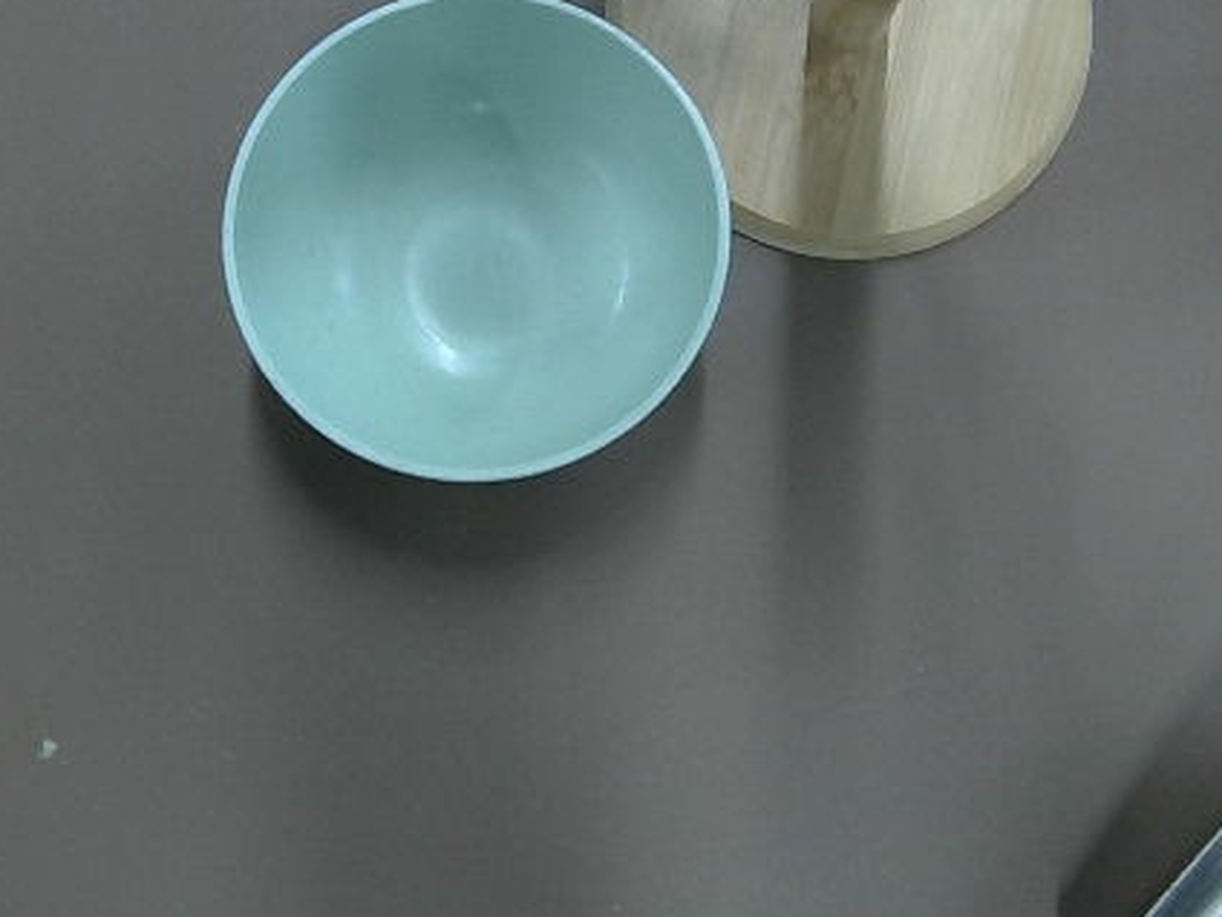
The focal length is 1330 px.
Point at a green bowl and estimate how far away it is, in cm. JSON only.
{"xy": [474, 226], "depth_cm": 39.9}
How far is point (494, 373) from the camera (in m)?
0.391
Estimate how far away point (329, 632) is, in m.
0.389
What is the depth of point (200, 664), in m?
0.388
